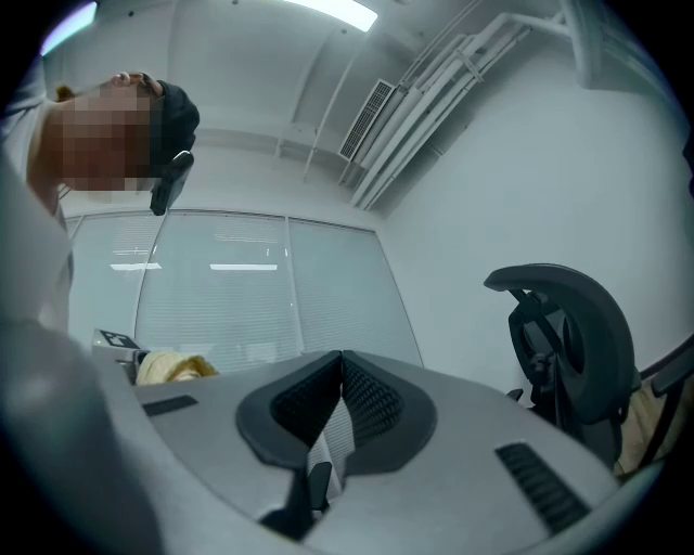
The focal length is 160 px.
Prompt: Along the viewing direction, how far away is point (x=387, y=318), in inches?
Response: ~58 in

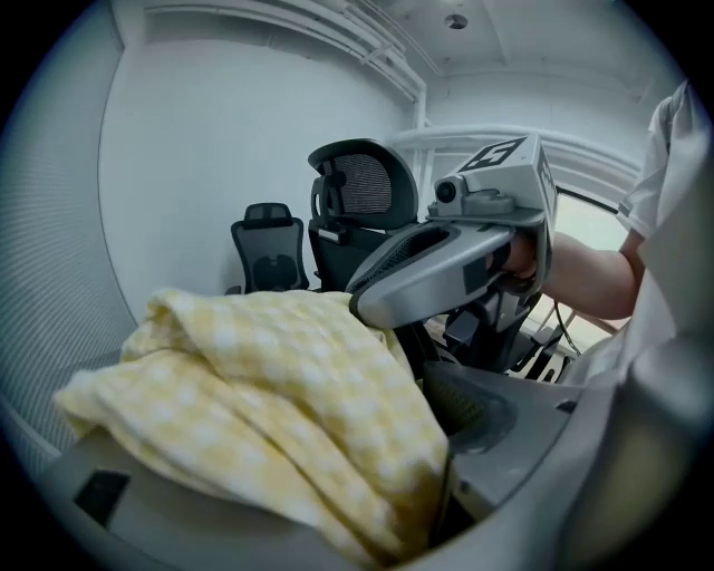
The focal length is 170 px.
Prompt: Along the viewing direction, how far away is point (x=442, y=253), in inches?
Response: ~3 in

